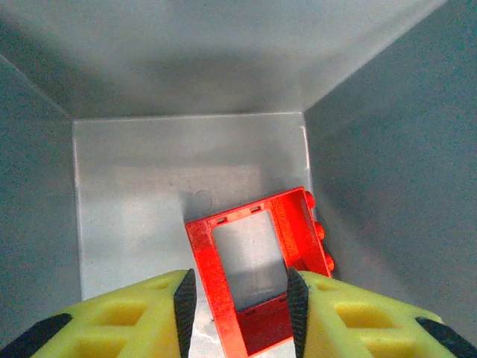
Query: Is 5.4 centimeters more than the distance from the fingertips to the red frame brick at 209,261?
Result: yes
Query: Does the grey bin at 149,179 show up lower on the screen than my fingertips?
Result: No.
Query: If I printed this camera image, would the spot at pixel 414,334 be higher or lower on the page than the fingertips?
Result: In the camera image, the spot at pixel 414,334 appears lower than the fingertips.
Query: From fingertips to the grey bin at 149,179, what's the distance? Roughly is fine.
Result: Around 8 centimeters, I'd say.
